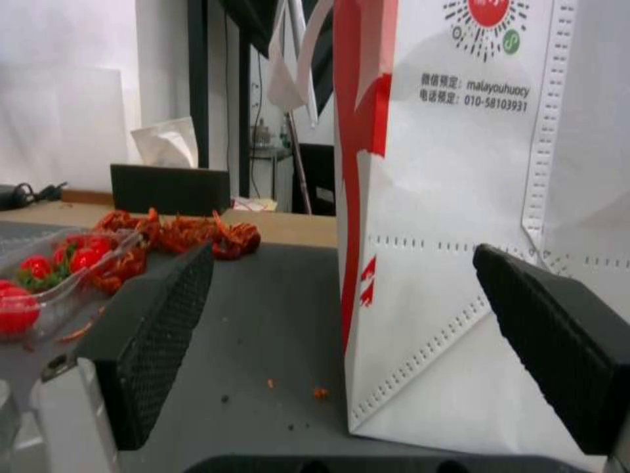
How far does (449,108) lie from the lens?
0.165 m

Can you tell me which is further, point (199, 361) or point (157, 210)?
point (157, 210)

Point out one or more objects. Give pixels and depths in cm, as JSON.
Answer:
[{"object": "bag", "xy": [446, 196], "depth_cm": 17.1}]

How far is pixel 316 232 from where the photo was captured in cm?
68.8

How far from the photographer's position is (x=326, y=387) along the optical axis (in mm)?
244

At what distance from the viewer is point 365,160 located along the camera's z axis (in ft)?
0.590

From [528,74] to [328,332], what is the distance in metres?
0.223

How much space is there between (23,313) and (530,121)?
1.238 feet

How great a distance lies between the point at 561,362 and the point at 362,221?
4.42 inches

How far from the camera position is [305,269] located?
454 millimetres

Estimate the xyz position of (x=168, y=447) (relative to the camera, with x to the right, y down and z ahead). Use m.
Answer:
(-0.090, 0.096, 0.193)

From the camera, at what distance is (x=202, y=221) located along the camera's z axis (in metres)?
0.530

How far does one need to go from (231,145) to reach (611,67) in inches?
48.58

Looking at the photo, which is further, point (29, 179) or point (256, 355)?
point (29, 179)

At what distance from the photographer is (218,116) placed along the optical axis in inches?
44.22

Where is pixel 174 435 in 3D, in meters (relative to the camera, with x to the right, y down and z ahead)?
(-0.090, 0.094, 0.201)

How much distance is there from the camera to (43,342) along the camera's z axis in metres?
0.276

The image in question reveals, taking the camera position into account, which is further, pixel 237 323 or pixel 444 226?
pixel 237 323
